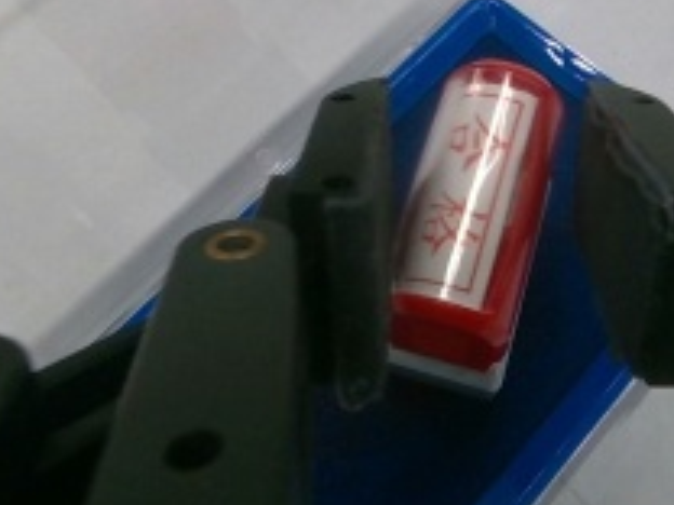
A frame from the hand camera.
Query: Can you measure the open case @ (562, 351) to the red cylindrical stamp @ (481, 208)? Tell me briefly.
Result: Somewhere around 5.3 cm.
Query: Looking at this photo, is the open case @ (562, 351) or the red cylindrical stamp @ (481, 208) farther from where the picture was taken? Tell me briefly.
Result: Looks like the open case.
Query: Tell me how far into the scene the point at (209, 202) sits, measured from the camera. Tell me briefly.
Result: About 17.4 cm.
Query: Need depth of the point at (361, 461) from the camera. Answer in a sentence.
Result: That's 13.8 cm.
